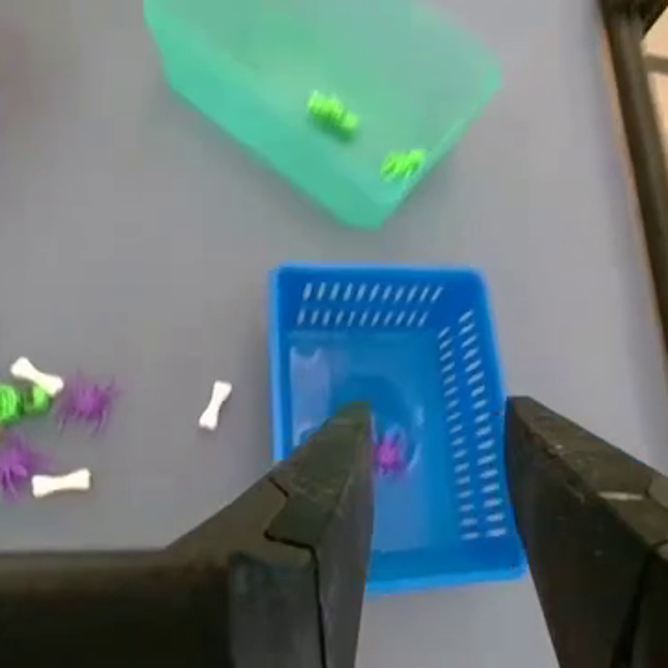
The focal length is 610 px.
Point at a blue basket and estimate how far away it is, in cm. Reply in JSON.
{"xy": [383, 334], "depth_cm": 35.4}
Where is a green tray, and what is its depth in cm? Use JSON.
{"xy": [255, 52], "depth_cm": 41.1}
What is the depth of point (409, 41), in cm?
40.5
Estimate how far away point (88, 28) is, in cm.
38.6
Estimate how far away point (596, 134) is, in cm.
46.3
